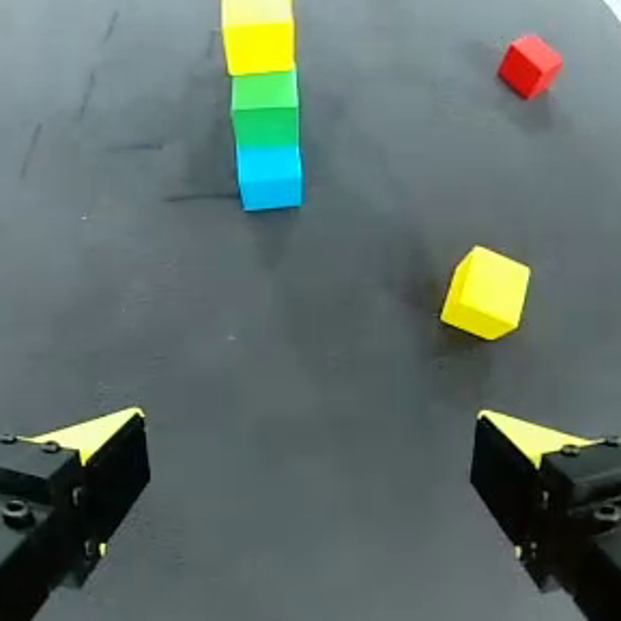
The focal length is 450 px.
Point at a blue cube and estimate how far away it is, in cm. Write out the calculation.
Location: (271, 168)
Edges: (239, 178), (301, 178)
Size in pixels = 301 - 239 = 62 px
Actual size ≈ 3.0 cm
Distance from the camera = focal length × actual size / size in pixels = 450 × 3.0 / 62 = 21.8 cm
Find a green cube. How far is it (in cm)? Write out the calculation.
Location: (261, 97)
Edges: (233, 108), (297, 108)
Size in pixels = 297 - 233 = 64 px
Actual size ≈ 2.8 cm
Distance from the camera = focal length × actual size / size in pixels = 450 × 2.8 / 64 = 19.7 cm
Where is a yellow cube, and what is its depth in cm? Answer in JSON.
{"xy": [486, 297], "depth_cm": 19.2}
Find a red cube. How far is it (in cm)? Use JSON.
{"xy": [529, 69], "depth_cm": 25.8}
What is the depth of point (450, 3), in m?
0.316
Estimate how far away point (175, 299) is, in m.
0.219
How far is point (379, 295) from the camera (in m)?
0.222
